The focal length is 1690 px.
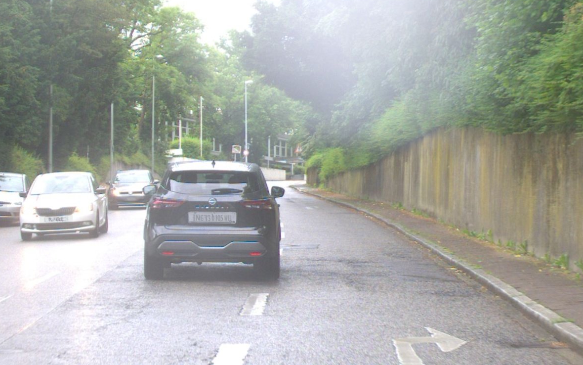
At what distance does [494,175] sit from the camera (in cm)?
3465

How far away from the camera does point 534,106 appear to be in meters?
25.6

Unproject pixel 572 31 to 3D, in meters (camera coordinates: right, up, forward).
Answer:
(3.83, 2.04, 23.09)

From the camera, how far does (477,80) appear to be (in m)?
31.2

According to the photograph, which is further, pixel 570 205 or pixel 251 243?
pixel 570 205

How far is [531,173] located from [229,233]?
8.52m

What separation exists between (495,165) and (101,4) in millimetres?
46360

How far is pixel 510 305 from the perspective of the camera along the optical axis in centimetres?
1914

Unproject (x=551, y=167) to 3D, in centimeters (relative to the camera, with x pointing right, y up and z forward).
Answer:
(402, 23, 2619)

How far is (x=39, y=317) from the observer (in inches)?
669

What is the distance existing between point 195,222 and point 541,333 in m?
6.73

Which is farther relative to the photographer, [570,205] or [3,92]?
[3,92]

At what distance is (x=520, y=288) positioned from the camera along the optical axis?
20199 mm

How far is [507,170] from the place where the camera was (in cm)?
3226

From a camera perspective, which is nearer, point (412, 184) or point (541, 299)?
point (541, 299)

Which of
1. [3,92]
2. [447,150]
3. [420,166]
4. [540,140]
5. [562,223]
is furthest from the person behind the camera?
[420,166]

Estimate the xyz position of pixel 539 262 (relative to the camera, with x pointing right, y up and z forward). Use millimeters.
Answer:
(3707, -1182, 25308)

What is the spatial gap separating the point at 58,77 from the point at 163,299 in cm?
4721

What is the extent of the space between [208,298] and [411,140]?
3562 cm

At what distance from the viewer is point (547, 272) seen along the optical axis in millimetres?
23046

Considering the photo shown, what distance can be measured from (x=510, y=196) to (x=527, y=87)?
903 cm

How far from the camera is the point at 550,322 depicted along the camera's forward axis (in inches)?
654

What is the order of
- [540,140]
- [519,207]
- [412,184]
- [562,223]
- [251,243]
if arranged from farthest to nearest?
1. [412,184]
2. [519,207]
3. [540,140]
4. [562,223]
5. [251,243]
